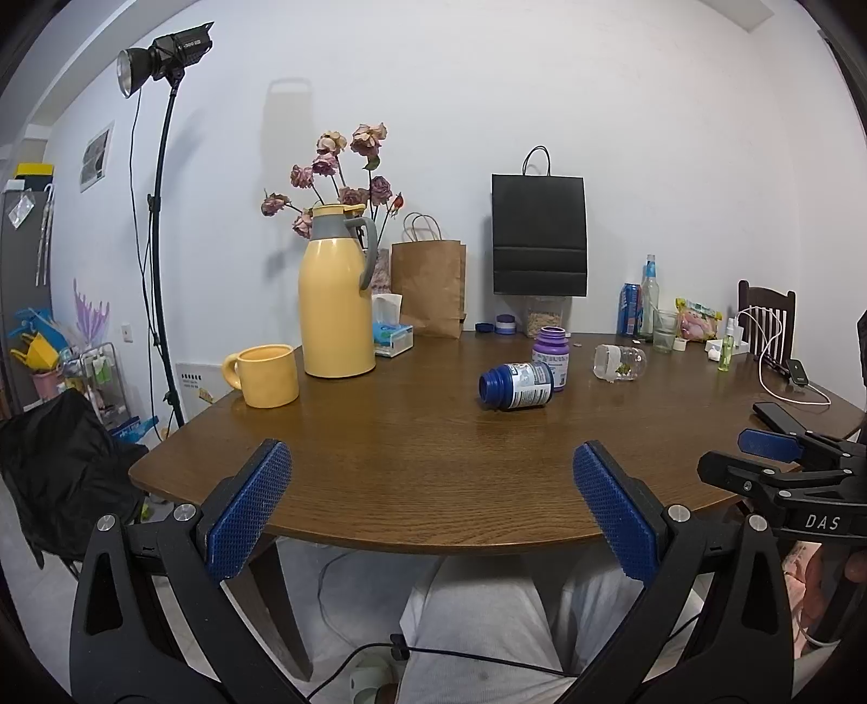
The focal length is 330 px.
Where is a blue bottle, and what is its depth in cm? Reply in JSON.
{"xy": [525, 384], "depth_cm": 43.7}
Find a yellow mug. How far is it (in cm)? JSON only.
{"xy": [263, 372], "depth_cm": 43.9}
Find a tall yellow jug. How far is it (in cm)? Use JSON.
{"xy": [335, 274], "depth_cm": 53.7}
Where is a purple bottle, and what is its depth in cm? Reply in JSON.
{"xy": [552, 348], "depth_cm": 50.6}
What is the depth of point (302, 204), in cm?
93.3
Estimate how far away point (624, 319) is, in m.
0.927
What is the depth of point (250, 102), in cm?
83.6
